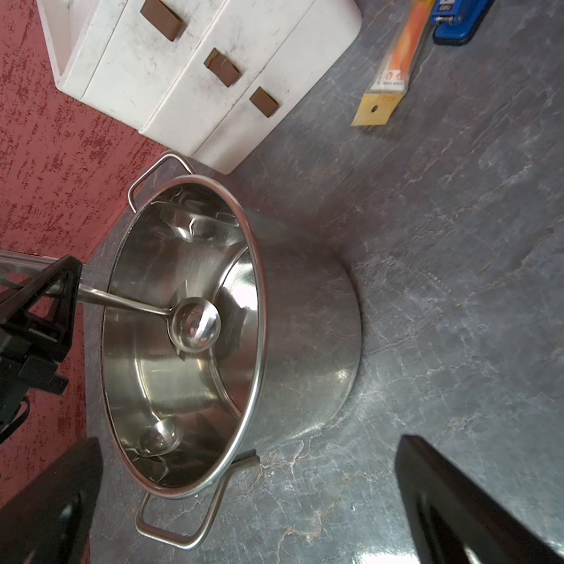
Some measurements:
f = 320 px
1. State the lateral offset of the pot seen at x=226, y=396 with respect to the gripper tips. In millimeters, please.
left 27
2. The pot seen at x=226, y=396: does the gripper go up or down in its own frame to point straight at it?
down
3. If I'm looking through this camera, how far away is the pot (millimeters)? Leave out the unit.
428
